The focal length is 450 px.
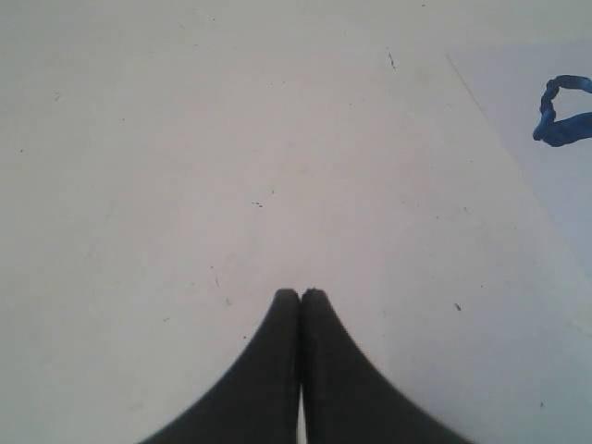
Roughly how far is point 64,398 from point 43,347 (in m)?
0.036

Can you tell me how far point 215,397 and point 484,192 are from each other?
28.8 cm

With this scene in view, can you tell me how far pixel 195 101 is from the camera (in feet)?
1.391

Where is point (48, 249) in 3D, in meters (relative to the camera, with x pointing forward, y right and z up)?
(0.310, -0.166, -0.032)

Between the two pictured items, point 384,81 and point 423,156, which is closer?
point 423,156

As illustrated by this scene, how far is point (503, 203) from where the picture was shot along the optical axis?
31.1 centimetres

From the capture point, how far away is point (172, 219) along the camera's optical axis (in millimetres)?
321

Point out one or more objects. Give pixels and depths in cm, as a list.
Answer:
- blue triangle [560, 115]: 37.3 cm
- paper [555, 204]: 30.6 cm

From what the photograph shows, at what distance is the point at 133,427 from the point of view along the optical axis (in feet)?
0.761

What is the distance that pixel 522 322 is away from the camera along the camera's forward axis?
253mm

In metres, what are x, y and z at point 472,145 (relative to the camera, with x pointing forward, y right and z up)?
(0.353, 0.137, 0.043)

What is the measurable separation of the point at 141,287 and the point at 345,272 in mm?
128

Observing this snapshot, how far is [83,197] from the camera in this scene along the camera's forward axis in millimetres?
342

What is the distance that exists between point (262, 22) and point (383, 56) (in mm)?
159

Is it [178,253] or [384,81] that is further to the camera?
[384,81]

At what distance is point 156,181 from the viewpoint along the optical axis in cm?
34.8

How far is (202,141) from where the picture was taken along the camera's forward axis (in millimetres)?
380

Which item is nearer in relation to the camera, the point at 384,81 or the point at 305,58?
the point at 384,81
